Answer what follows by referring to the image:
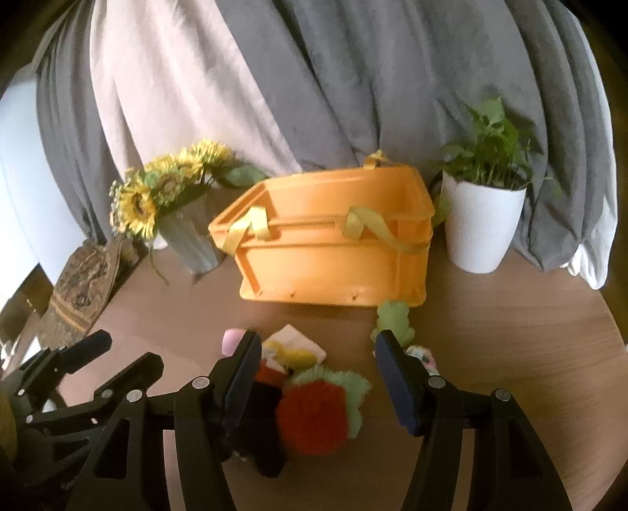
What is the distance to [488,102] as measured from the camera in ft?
0.745

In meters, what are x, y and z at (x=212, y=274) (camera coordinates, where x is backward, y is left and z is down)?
(-0.483, 0.223, 0.009)

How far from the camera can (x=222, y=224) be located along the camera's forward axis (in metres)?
0.328

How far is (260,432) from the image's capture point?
0.610 ft

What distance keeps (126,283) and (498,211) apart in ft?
2.838

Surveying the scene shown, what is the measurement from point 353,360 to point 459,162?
28.1cm

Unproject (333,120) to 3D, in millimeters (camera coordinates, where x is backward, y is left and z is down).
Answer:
(-383, -29, -273)

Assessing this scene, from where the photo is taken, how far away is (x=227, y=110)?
38.3 centimetres

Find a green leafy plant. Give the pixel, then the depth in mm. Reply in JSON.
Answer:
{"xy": [491, 153], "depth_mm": 235}

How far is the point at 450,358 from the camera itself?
0.244 metres

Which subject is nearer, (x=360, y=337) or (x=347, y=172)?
(x=360, y=337)

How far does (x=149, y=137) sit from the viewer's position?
41.5 centimetres

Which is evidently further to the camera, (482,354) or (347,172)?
(347,172)

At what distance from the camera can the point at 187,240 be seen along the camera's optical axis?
0.426 metres

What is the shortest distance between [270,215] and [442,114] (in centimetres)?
40.4

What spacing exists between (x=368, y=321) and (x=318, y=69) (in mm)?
425

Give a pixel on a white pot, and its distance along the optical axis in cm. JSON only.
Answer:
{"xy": [481, 232], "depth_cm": 28.5}

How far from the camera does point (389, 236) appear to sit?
23.1 cm

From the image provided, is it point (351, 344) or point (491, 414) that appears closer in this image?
point (491, 414)
